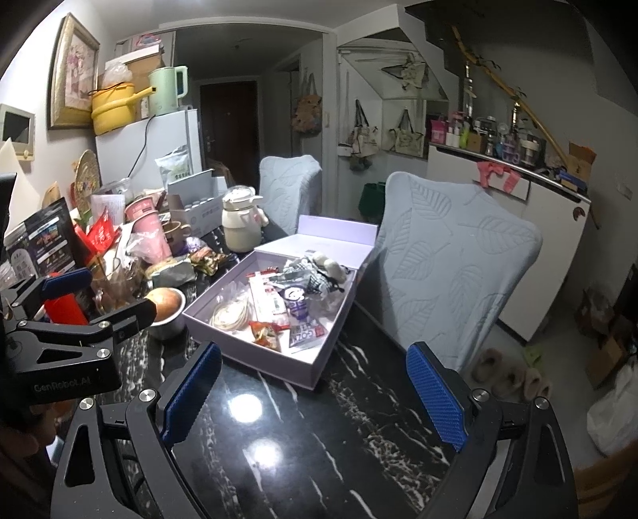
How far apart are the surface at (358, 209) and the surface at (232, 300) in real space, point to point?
83.4 in
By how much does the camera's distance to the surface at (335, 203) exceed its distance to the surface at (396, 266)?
62.9 in
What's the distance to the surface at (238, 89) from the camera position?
113.8 in
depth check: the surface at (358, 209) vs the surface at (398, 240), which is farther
the surface at (358, 209)
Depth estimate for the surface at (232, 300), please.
17.6 in
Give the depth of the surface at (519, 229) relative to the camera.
14.6 in
